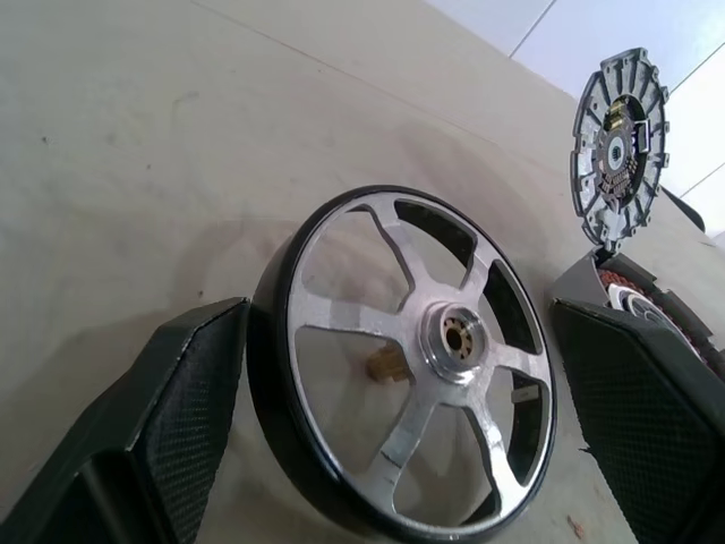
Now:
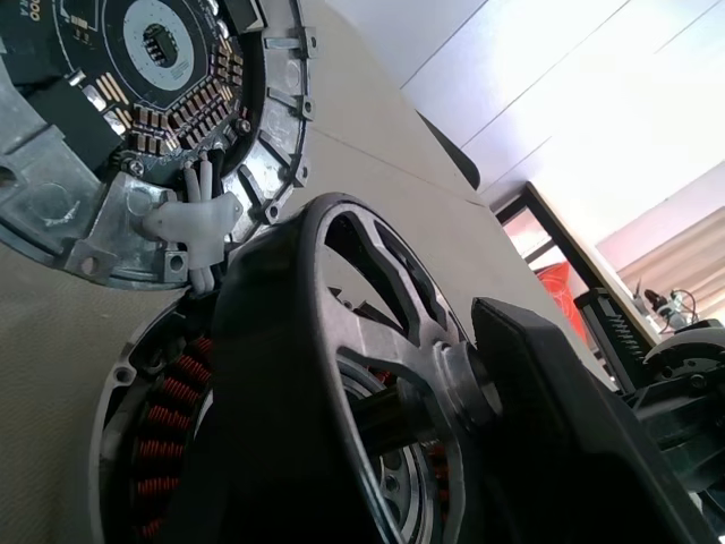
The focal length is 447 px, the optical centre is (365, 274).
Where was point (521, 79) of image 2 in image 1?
out of view
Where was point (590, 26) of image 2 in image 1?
out of view
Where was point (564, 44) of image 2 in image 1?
out of view
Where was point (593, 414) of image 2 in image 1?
on the gripper
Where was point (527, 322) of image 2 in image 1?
on the gripper
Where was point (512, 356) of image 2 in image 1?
on the gripper
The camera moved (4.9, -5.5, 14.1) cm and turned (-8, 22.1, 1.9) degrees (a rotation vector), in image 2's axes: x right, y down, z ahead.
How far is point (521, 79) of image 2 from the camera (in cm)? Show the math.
Match in image 1: out of view, so can't triangulate
Depth by eye ≈ 110.6 cm
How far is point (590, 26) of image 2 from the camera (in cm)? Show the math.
Match in image 1: out of view, so can't triangulate
Depth by eye ≈ 103.8 cm
